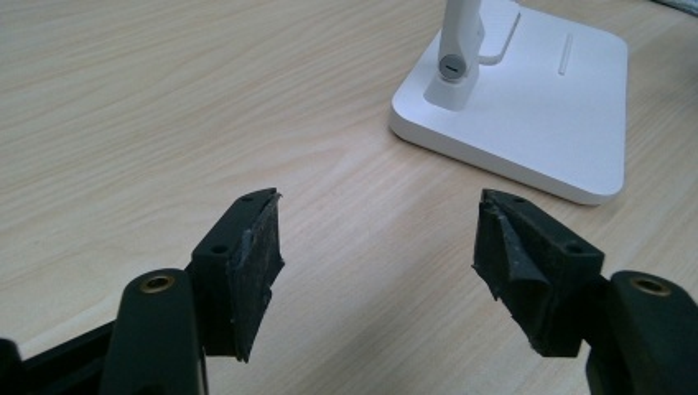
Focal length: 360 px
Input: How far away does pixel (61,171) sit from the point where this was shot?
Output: Roughly 18.4 cm from the viewpoint.
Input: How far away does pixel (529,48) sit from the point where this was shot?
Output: Roughly 23.6 cm from the viewpoint.
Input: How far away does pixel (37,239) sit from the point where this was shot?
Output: Roughly 16.0 cm from the viewpoint.
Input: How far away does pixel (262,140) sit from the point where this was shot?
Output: Roughly 20.0 cm from the viewpoint.
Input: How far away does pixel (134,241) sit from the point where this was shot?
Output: Roughly 16.0 cm from the viewpoint.
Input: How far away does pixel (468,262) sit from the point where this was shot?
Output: Roughly 15.7 cm from the viewpoint.
